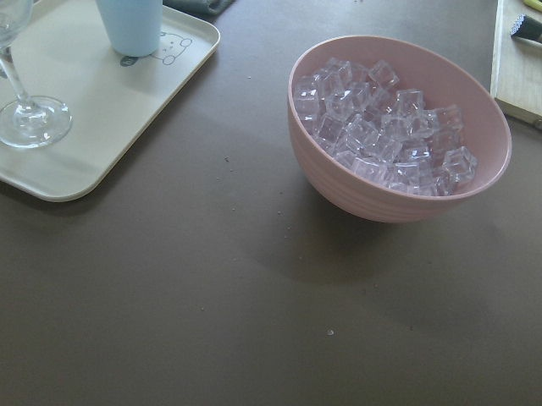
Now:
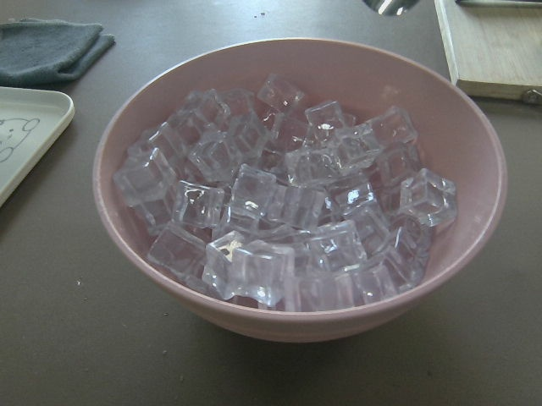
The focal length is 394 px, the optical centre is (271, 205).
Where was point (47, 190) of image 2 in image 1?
[202, 95]
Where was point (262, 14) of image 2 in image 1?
[361, 1]
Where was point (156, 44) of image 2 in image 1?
[277, 4]
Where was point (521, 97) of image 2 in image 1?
[533, 123]
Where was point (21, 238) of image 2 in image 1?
[187, 122]
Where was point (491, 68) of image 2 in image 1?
[520, 95]
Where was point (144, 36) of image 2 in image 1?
out of view
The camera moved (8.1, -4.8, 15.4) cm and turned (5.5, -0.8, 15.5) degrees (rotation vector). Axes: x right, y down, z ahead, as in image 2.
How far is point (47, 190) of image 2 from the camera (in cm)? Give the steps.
Match in image 1: (202, 95)
Lens distortion: small
With the camera's turn undone = (202, 95) rotated by (-5.5, 0.8, -15.5) degrees = (188, 156)
Disparity in x = 188 - 47 = 141 px
Pixels from centre = 188 - 271 = -83 px
Depth = (focal length * move right - pixels from centre * move ahead) / disparity = (394 * 8.1 - (-83) * 15.4) / 141 = (3191.4 - (-1278.2)) / 141 = 4469.6 / 141 = 31.7 cm
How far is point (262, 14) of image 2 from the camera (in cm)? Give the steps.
Match in image 1: (361, 1)
Lens distortion: small
With the camera's turn undone = (361, 1) rotated by (-5.5, 0.8, -15.5) degrees = (312, 30)
Disparity in x = 312 - 262 = 50 px
Pixels from centre = 312 - 271 = 41 px
Depth = (focal length * move right - pixels from centre * move ahead) / disparity = (394 * 8.1 - 41 * 15.4) / 50 = (3191.4 - 631.4) / 50 = 2560 / 50 = 51.2 cm
